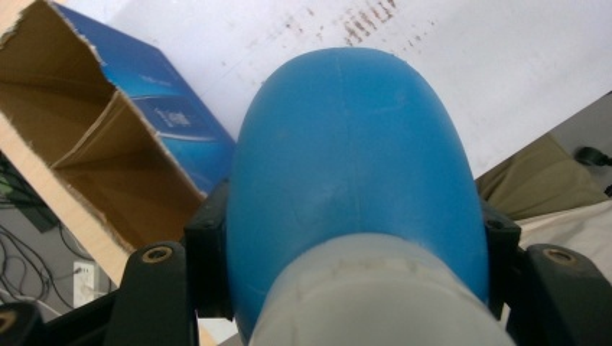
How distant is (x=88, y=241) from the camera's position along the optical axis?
1.585 ft

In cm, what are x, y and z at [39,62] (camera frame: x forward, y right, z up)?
(29.9, -25.6, 10.7)

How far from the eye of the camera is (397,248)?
0.059 m

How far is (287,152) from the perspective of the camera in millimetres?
74

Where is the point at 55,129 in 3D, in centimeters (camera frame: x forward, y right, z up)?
(30.3, -24.4, 4.3)

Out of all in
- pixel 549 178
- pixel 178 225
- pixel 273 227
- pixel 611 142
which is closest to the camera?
pixel 273 227

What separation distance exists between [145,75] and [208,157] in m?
0.104

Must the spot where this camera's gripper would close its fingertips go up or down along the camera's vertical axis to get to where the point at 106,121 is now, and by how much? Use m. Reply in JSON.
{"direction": "up", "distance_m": 0.051}

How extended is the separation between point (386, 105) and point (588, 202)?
0.544 meters

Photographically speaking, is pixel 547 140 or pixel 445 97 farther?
pixel 547 140

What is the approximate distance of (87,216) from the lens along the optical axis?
475 millimetres

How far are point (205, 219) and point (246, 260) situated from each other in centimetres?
1.7

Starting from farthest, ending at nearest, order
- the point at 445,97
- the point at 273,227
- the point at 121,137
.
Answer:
the point at 445,97 > the point at 121,137 > the point at 273,227

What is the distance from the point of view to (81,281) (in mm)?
1182

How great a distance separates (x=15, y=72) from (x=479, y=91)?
48.5 cm

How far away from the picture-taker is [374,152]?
72 millimetres

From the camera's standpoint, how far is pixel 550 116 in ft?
1.210

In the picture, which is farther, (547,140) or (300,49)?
(547,140)

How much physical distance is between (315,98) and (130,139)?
31.9 centimetres

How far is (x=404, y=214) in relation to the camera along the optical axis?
6.7cm

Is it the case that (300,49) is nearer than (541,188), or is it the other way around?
(300,49)

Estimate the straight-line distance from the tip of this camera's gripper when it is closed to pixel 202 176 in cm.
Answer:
19.4

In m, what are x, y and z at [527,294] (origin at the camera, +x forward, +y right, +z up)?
(0.067, 0.048, -0.027)

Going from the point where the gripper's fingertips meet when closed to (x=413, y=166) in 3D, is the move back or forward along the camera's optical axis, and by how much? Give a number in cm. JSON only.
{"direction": "back", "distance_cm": 4.1}

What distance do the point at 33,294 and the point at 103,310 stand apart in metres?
1.613

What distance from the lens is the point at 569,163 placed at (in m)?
0.463

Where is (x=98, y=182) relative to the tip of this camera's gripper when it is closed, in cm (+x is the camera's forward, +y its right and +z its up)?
(18.9, -21.0, -0.3)
